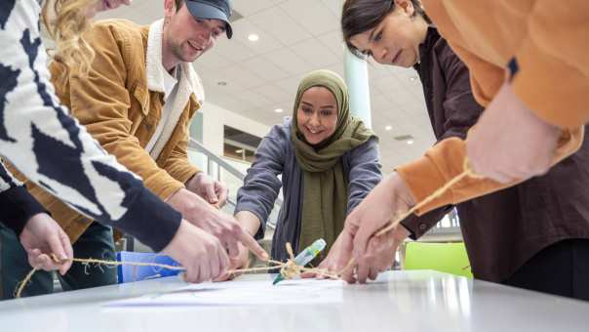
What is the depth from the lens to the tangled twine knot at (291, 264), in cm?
87.9
